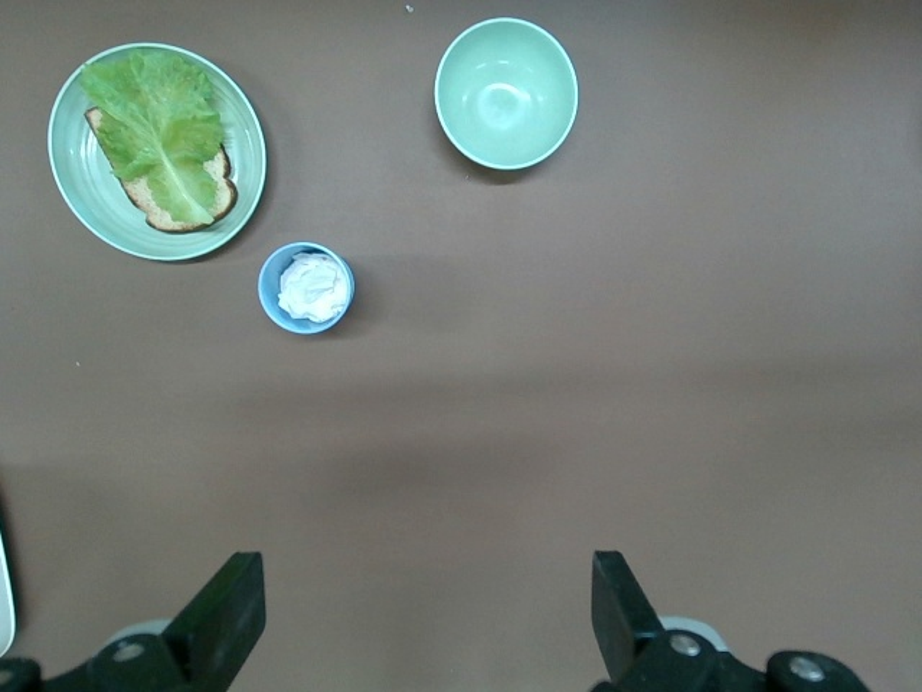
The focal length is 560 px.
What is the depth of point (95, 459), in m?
0.59
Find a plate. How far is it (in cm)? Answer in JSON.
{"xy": [97, 201], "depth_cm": 54.0}
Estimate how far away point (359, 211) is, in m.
0.58
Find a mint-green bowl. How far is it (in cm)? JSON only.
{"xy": [507, 92], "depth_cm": 55.4}
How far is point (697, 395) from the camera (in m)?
0.63
